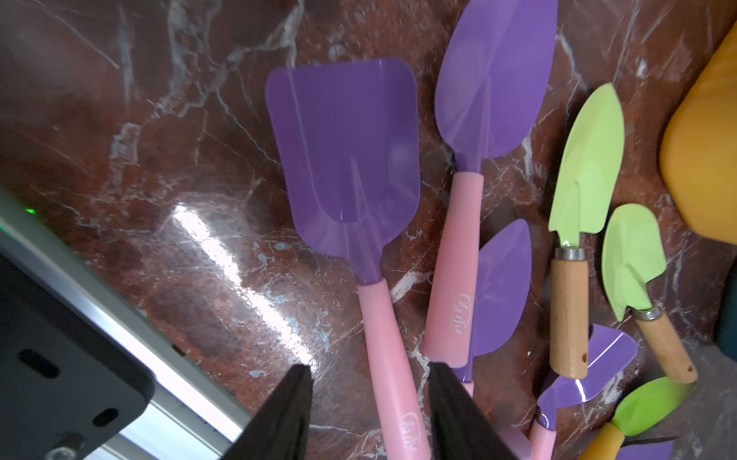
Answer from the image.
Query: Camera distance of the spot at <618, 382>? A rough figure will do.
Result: 0.28 m.
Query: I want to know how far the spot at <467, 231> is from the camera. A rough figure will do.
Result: 0.15 m.
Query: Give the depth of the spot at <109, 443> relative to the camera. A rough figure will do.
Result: 0.13 m.
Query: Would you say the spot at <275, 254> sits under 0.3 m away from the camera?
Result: Yes.
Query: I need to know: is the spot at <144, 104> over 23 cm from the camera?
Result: No.
